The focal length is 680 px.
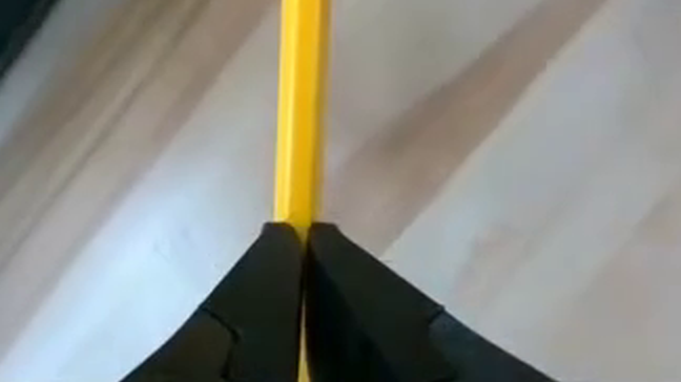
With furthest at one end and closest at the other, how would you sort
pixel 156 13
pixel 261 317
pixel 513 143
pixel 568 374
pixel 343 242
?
pixel 568 374 > pixel 513 143 > pixel 156 13 > pixel 343 242 > pixel 261 317

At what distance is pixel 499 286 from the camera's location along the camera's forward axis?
172mm

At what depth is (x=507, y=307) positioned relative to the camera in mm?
174

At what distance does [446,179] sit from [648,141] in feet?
0.15

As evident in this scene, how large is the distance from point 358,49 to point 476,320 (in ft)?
0.24

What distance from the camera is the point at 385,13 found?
14.9 centimetres

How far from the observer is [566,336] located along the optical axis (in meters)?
0.18

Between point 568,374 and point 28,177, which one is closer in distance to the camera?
point 28,177

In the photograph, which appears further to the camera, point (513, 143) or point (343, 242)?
point (513, 143)

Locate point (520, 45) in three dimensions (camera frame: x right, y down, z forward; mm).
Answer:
(39, -33, 155)

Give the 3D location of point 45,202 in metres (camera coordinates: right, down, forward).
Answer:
(-0.068, 0.003, 0.150)

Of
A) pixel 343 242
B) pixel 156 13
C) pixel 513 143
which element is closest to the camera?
pixel 343 242

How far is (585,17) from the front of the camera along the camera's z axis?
0.510ft

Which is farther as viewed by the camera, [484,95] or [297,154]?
[484,95]

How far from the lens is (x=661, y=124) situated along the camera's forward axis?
16.6 cm

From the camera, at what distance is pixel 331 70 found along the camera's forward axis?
5.93 inches

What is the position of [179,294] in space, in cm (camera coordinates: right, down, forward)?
(-3.9, 2.5, 16.1)

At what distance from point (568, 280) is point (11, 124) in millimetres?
136

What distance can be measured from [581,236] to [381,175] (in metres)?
0.05

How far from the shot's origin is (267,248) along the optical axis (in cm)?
9.3

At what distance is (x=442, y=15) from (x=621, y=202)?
6.2 cm

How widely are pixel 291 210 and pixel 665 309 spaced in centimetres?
11.7

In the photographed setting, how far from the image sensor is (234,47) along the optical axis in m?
0.15
